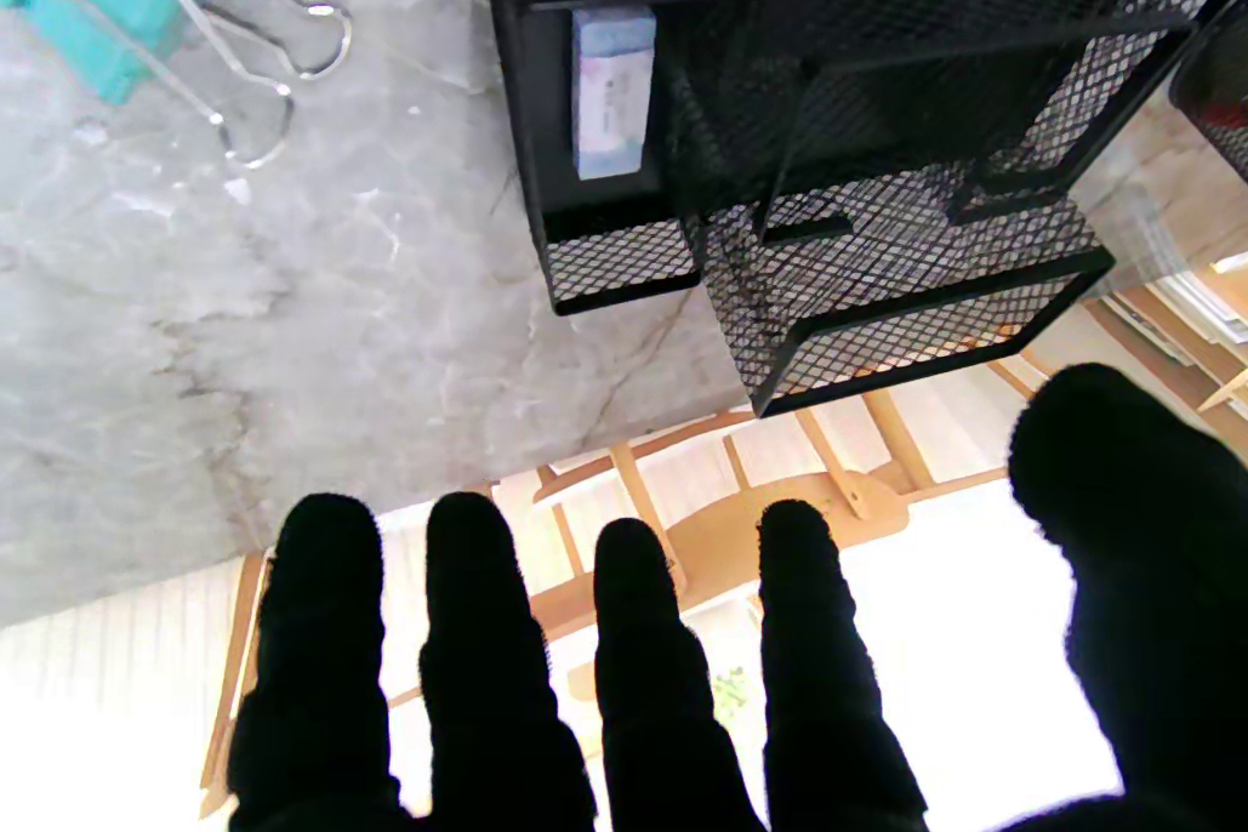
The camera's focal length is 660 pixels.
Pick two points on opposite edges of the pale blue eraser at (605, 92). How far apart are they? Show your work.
True size ≈ 2.2 cm
Opposite edges: (573, 92), (649, 92)
Apparent size = 649 - 573 = 76 px
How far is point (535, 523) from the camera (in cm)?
41.8
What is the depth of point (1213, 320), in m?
0.494
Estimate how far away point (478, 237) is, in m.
0.232
